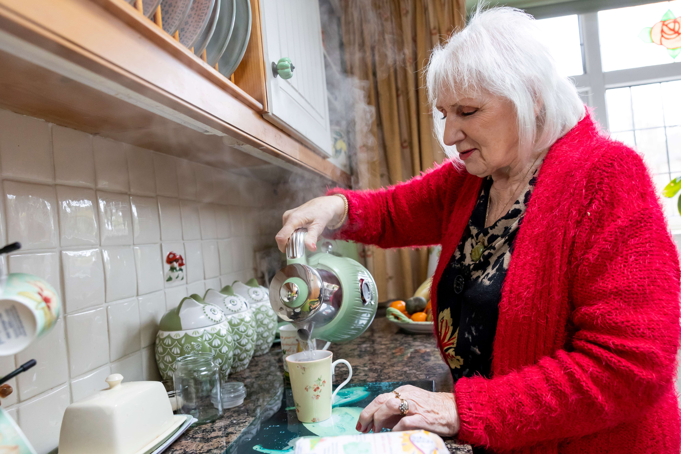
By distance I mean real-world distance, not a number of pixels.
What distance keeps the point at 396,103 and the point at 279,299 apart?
5.72ft

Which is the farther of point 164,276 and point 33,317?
point 164,276

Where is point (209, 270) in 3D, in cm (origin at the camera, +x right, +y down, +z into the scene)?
(-40, 13, 136)

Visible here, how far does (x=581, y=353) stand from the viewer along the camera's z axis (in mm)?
646

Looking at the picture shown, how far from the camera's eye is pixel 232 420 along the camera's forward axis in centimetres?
85

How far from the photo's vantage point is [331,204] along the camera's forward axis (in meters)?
1.05

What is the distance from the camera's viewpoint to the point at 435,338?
3.78ft

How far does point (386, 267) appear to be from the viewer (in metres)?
2.33

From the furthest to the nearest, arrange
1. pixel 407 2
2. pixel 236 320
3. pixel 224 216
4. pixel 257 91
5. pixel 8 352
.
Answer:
pixel 407 2 > pixel 224 216 > pixel 236 320 > pixel 257 91 > pixel 8 352

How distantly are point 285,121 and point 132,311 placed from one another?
1.77ft

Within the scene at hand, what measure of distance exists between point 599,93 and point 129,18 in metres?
2.51

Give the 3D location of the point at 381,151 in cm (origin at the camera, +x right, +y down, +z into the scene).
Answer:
(22, -40, 237)

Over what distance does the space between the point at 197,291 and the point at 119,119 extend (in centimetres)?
60

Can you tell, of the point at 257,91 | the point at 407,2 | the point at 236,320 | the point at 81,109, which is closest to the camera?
the point at 81,109

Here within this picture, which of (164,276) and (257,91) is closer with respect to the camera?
(257,91)

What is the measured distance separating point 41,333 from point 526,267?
670 mm

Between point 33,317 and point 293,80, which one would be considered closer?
point 33,317

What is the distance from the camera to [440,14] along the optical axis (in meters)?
2.25

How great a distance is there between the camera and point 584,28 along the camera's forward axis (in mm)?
2369

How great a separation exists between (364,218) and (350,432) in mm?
528

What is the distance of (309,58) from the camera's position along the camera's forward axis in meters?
1.34

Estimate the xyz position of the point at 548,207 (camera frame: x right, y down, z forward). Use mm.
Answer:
(344, -33, 741)

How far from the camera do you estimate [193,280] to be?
126 cm
